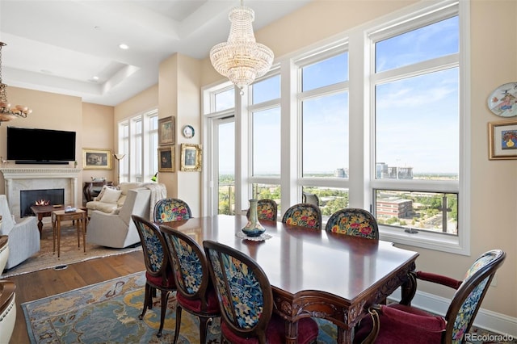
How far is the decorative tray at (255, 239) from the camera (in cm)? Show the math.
Edges: (235, 234), (272, 237)
True size ~ 29.8 cm
Size in pixels = sqrt((272 - 235)**2 + (237 - 234)**2) = 37 px
Focal length ~ 280 px
Distance from the camera = focal length * true size / size in pixels = 280 * 29.8 / 37 = 225.5 cm
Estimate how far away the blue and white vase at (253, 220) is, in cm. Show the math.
Edges: (249, 200), (258, 236)
True size ~ 31.2 cm
Size in pixels = sqrt((258 - 249)**2 + (236 - 200)**2) = 37 px
Distance from the camera = focal length * true size / size in pixels = 280 * 31.2 / 37 = 236.1 cm
